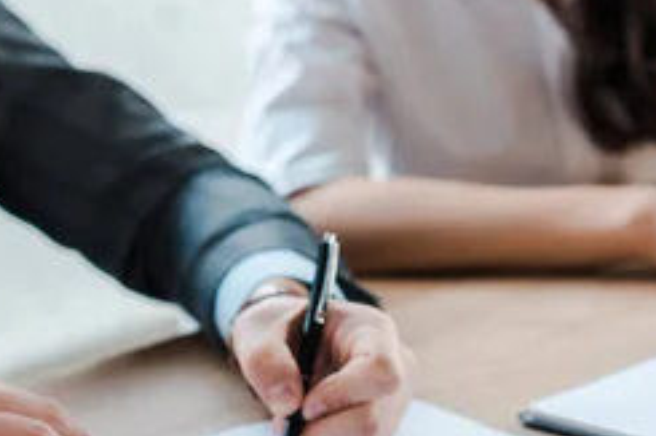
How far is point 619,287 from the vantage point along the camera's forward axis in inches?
60.0

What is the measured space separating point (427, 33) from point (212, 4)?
3.93 ft

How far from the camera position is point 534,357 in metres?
1.34

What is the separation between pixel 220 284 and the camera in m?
1.39

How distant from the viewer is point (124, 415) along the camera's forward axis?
1253 mm

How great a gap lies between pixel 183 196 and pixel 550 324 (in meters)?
0.31

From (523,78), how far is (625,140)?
0.12 m

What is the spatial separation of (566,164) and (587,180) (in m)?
0.03

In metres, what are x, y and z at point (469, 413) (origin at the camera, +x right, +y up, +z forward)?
(0.09, -0.13, 1.22)

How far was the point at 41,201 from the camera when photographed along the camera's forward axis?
1.57m

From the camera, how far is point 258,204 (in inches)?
57.3

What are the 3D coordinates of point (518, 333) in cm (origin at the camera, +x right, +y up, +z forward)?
(14, -9, 140)

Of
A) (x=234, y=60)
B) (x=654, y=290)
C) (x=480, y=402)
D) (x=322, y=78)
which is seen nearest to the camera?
(x=480, y=402)

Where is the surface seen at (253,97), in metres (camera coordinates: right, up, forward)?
(-0.07, 0.12, 1.82)

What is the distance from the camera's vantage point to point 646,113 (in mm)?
1876

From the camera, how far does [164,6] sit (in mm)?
2986

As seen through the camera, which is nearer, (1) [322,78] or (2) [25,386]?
(2) [25,386]

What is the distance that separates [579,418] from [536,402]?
0.06 m

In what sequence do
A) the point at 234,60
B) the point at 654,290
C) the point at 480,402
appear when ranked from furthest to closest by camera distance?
the point at 234,60 → the point at 654,290 → the point at 480,402

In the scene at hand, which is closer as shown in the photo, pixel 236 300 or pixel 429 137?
pixel 236 300

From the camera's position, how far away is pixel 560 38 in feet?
6.26

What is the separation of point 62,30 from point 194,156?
1.35 metres

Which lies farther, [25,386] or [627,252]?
[627,252]
